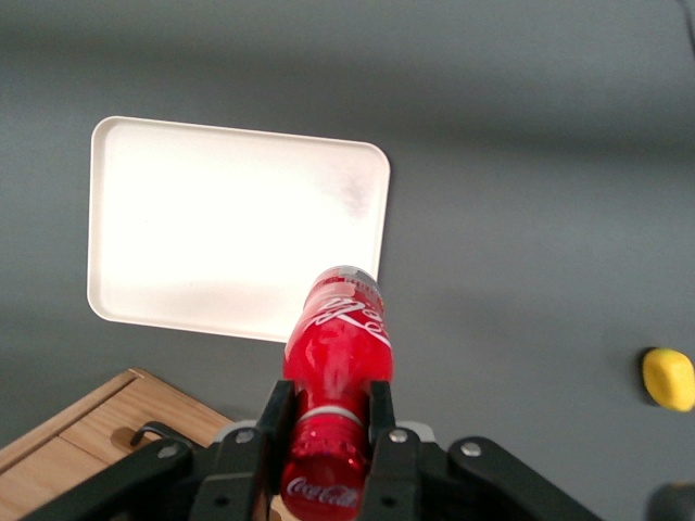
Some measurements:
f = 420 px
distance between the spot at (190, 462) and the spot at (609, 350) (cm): 59
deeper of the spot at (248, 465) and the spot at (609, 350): spot at (609, 350)
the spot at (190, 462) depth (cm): 11
